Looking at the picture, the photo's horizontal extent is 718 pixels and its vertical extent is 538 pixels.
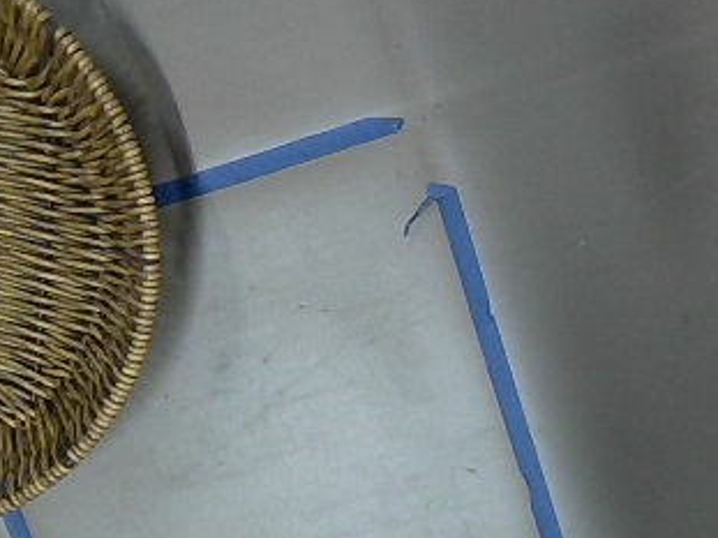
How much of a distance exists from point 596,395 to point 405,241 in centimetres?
11.0

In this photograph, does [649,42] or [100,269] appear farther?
[100,269]

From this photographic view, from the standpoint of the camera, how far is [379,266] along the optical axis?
1.562 ft

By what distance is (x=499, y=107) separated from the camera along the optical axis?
463mm

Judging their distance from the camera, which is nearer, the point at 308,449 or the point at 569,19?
the point at 569,19

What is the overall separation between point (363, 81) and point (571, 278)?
0.403 ft

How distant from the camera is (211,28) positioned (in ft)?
1.56

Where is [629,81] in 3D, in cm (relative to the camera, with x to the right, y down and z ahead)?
(11.5, -8.0, 45.5)

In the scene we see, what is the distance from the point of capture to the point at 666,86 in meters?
0.45

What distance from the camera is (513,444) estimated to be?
1.558 feet

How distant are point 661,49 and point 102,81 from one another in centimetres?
22.8

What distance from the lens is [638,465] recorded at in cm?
46.8

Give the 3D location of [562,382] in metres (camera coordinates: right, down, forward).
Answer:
(0.090, 0.050, 0.469)

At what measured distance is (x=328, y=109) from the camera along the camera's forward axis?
1.553 ft

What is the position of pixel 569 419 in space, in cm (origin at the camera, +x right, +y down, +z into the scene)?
(9.4, 6.7, 47.0)

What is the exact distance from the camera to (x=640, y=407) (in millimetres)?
465

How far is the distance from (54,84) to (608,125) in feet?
0.76

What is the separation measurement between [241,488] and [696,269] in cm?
22.8

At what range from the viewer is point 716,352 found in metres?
0.46

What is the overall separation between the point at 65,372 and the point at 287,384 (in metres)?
0.10
